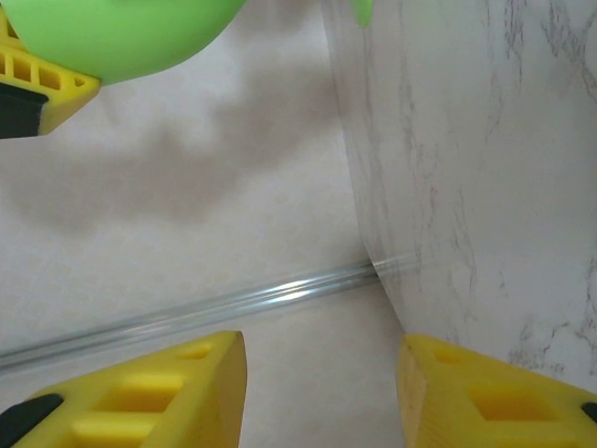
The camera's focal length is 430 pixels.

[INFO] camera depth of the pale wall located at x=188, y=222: 0.734 m
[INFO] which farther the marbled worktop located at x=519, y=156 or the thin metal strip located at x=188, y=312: The thin metal strip
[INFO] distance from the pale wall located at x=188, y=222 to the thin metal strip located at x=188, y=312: 0.184 m
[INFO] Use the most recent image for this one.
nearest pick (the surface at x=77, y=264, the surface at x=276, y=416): The surface at x=276, y=416
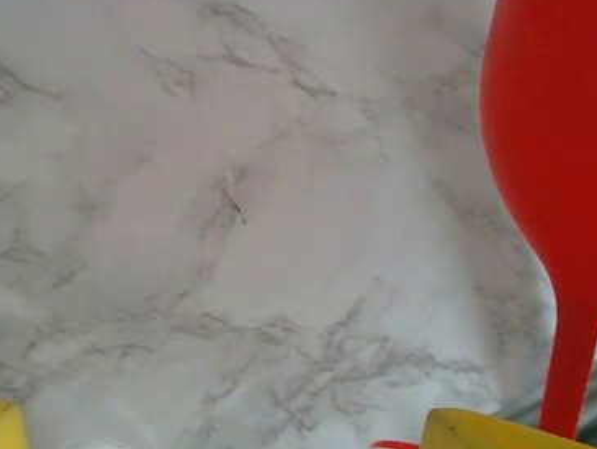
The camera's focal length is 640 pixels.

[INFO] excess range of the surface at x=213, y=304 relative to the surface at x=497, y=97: 0.113 m
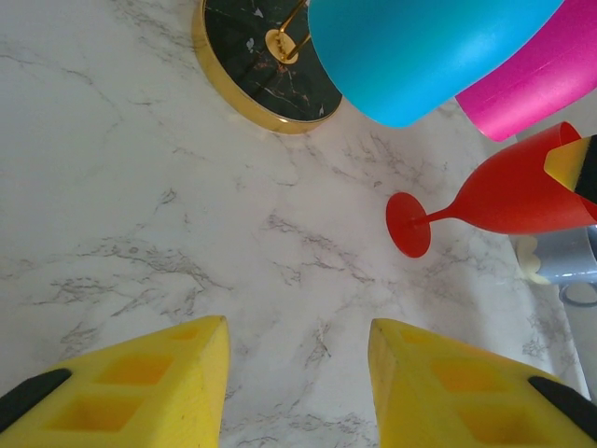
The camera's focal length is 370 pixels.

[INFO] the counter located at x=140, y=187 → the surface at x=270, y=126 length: 0.127 m
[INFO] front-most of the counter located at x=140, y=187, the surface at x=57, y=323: The surface at x=57, y=323
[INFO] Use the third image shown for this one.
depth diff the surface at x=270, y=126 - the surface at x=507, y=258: -0.204 m
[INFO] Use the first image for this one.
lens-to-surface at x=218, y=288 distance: 0.811 m
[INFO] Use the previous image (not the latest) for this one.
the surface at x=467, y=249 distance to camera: 0.417 m
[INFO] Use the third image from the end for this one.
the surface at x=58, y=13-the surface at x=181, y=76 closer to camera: The surface at x=58, y=13
